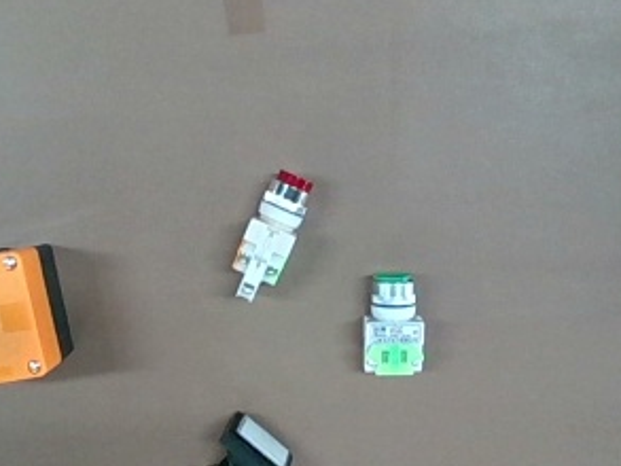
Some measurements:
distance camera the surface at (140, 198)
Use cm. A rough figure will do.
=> 54cm
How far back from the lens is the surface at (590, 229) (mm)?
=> 542mm
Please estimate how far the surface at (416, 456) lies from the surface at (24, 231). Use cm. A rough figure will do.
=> 30cm
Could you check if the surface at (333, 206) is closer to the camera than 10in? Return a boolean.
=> False
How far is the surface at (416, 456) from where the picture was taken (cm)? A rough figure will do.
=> 55cm
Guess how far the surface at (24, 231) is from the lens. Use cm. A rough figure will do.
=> 54cm
